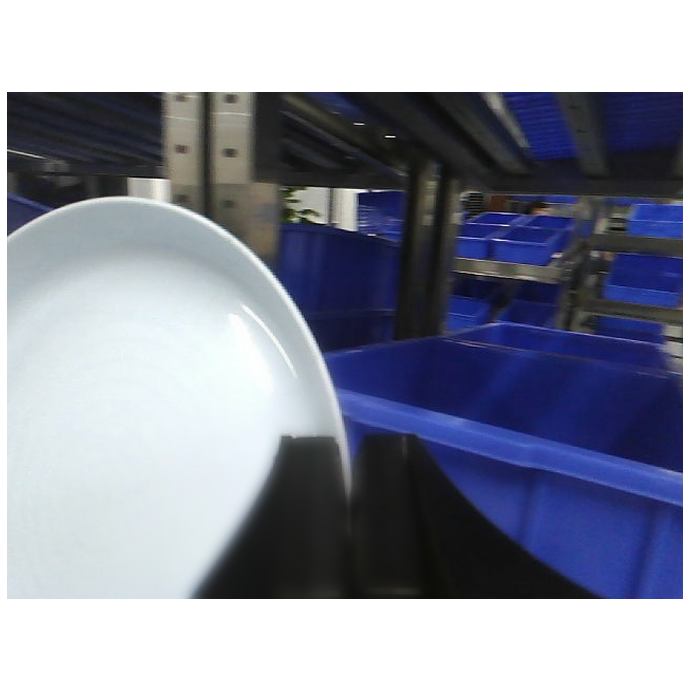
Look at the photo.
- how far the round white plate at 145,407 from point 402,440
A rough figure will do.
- roughly 125 mm
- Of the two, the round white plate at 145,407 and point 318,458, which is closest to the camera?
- That's point 318,458.
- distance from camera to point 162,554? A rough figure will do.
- 195 mm or so.
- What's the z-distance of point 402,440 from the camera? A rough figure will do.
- Approximately 113 mm.
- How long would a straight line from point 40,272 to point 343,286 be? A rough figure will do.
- Approximately 825 mm.
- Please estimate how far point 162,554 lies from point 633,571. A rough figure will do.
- Around 262 mm.
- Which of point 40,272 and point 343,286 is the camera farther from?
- Point 343,286 is more distant.
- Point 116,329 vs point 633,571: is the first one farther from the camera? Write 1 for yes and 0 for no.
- 0
